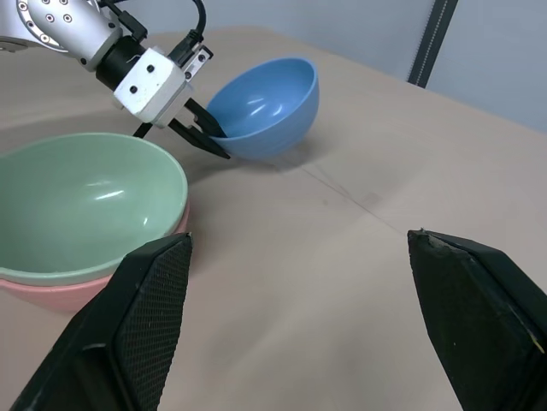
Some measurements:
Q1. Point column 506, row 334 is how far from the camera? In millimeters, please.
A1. 59

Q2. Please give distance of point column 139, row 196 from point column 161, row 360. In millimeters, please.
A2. 223

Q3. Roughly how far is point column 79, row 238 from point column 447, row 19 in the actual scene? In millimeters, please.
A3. 911

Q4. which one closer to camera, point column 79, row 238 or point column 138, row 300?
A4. point column 138, row 300

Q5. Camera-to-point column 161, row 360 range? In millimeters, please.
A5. 73

